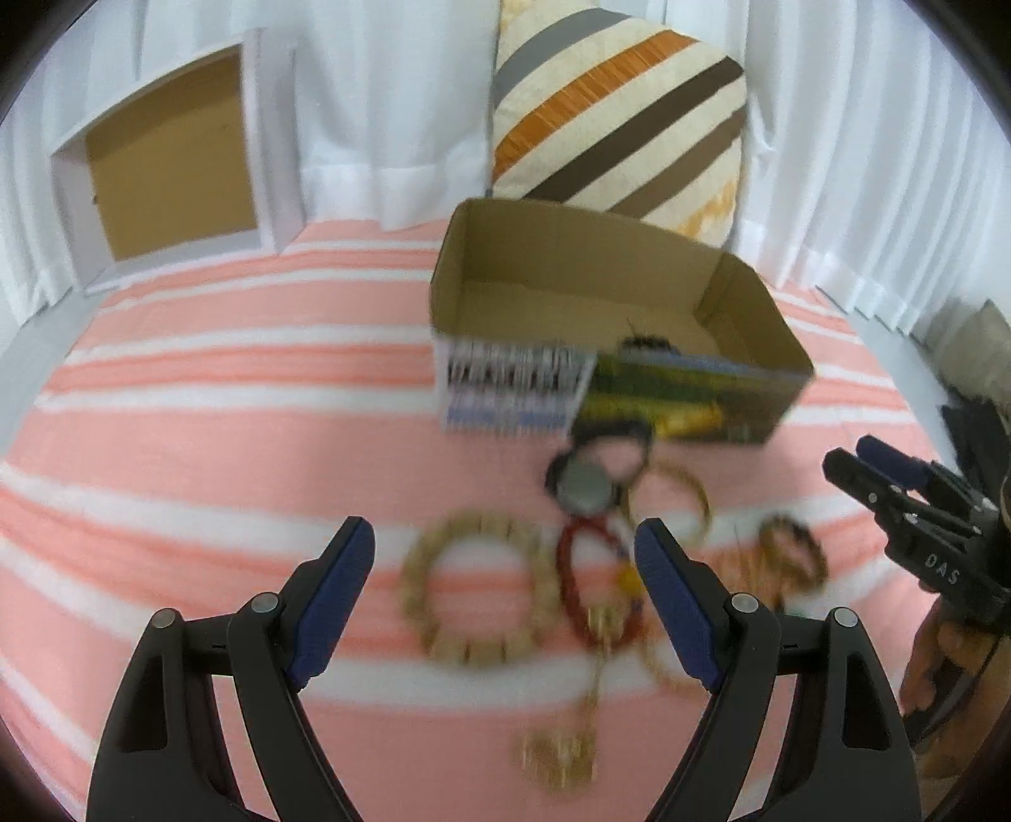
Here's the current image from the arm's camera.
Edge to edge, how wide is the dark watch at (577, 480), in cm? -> Just about 4.6 centimetres.
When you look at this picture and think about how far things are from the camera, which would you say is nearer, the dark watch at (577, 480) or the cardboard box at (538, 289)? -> The dark watch is closer to the camera.
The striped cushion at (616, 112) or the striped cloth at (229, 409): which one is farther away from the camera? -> The farther one is the striped cushion.
